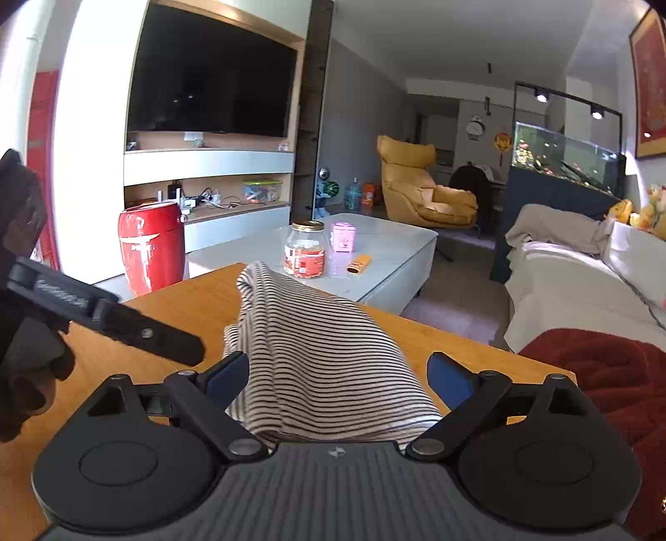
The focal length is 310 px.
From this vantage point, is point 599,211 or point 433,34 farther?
point 433,34

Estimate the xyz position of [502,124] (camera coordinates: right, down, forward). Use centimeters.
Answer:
(302.5, -289.9, 452.4)

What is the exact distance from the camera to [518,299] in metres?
1.049

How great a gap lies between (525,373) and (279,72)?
286.9 centimetres

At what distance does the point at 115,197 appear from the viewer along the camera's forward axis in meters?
1.422

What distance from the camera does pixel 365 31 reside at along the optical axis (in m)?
3.047

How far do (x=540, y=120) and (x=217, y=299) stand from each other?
18.988ft

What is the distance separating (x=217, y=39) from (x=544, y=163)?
101.58 inches

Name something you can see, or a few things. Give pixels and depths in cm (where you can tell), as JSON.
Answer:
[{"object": "striped garment", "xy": [321, 362]}, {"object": "low white table", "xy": [354, 258]}, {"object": "dark red blanket", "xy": [604, 375]}, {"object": "jar", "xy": [306, 254], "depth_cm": 78.9}]

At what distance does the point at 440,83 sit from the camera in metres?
4.508

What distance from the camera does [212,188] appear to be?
92.68 inches

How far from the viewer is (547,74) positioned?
2.823m

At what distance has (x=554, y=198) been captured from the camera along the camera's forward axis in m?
1.727

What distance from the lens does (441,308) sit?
5.373ft

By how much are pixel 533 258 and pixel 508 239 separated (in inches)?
24.28

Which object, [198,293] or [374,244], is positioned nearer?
[198,293]

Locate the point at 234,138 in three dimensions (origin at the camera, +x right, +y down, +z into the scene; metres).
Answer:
(-0.830, -1.171, 2.227)

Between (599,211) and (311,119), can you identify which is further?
(311,119)
